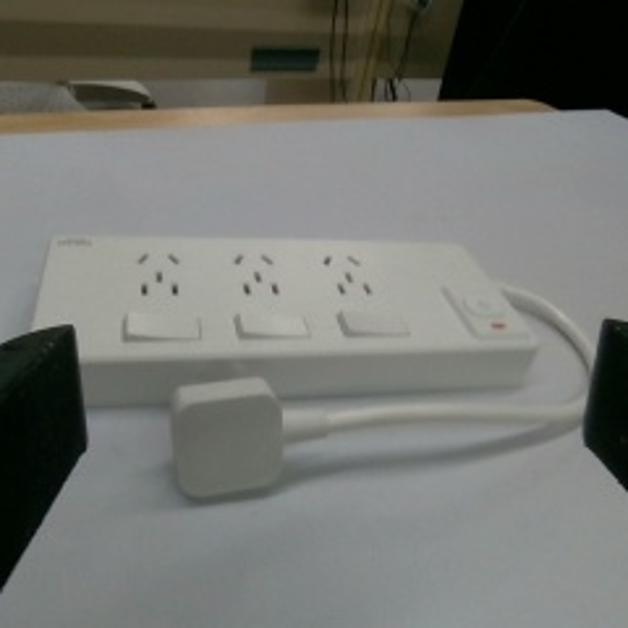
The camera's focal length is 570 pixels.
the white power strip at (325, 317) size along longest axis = 20.9 cm.
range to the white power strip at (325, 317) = 24.2 cm.
